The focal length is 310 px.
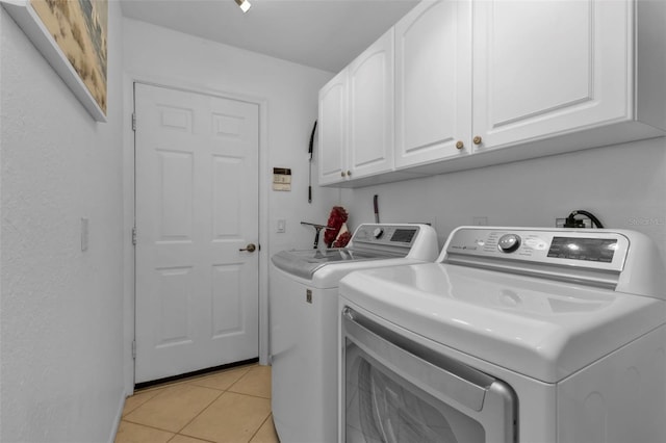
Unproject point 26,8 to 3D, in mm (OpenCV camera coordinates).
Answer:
(-566, -393, 573)

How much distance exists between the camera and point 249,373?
235 centimetres

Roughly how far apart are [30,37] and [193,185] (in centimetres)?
170

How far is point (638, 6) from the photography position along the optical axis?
2.63 ft

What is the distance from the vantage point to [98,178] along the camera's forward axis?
1.31m

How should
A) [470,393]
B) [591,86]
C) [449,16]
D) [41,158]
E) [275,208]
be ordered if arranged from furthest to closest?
[275,208] → [449,16] → [591,86] → [41,158] → [470,393]

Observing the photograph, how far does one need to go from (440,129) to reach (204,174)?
1.75 metres

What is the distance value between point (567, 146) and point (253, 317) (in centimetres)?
228

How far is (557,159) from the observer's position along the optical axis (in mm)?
1244

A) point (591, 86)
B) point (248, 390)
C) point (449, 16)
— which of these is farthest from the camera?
point (248, 390)

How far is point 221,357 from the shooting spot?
7.84 feet

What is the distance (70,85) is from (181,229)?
1.48 metres

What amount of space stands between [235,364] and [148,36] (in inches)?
97.3

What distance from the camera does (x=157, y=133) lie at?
2201 mm

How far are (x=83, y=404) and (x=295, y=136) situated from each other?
220cm

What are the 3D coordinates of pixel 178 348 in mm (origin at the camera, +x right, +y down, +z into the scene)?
(-1120, 924, 2248)

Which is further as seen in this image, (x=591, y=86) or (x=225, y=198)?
(x=225, y=198)

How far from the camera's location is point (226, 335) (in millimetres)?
2408

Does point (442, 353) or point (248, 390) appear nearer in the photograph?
point (442, 353)

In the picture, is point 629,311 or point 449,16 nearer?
point 629,311

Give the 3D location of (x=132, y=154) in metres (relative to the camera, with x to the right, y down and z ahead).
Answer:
(-1.37, -0.46, 2.12)

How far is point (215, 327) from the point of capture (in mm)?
2373

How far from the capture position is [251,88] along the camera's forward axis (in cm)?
251
